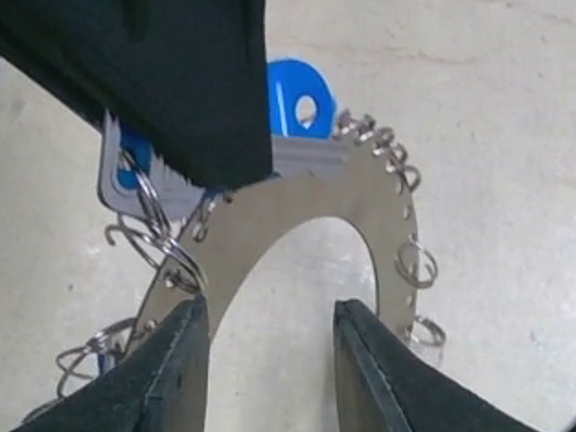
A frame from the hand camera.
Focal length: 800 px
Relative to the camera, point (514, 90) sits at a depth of 34.5 centimetres.
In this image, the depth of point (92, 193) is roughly 32.6 centimetres.
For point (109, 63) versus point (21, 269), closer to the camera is point (109, 63).
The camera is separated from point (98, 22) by 11.6 centimetres.
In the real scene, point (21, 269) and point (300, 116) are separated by 19.3 centimetres, point to point.
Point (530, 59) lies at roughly 35.3 centimetres from the camera.
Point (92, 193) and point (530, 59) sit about 20.0 centimetres from each other.
